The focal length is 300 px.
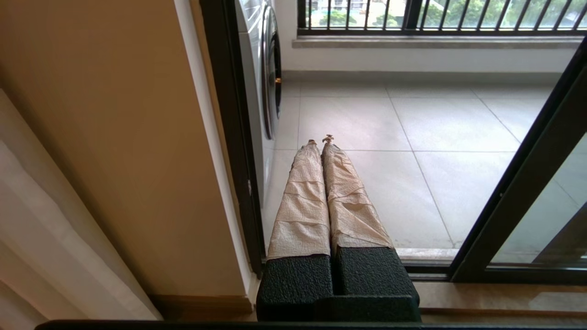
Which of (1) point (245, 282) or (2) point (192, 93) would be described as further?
(1) point (245, 282)

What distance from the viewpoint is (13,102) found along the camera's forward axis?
41.9cm

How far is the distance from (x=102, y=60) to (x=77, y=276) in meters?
0.37

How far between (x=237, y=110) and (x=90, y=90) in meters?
0.22

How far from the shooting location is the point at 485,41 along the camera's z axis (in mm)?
1768

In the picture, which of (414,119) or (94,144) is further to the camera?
(414,119)

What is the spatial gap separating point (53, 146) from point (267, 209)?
0.82 m

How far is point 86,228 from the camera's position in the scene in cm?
50.4

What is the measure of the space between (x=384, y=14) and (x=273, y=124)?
1.16m

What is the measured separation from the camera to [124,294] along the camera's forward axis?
62.9 cm

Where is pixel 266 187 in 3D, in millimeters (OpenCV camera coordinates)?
(-113, 60, 1184)

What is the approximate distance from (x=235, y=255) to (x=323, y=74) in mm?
1477

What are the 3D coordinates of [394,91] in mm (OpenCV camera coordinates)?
(603, -492, 1803)

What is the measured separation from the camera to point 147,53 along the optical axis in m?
0.38

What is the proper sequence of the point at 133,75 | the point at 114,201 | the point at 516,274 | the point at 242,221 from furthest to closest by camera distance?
the point at 516,274, the point at 242,221, the point at 114,201, the point at 133,75

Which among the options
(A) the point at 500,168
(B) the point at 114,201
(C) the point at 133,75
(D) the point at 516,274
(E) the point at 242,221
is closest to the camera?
(C) the point at 133,75

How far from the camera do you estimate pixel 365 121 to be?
1.61 meters

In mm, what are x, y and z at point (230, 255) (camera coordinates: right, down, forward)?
(-146, 188, 674)

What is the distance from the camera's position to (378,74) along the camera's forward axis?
1.88 metres

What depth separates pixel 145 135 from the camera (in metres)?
0.46

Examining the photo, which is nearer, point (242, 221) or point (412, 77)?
point (242, 221)

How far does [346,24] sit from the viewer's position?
176.3cm

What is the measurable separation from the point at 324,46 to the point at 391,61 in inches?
17.04
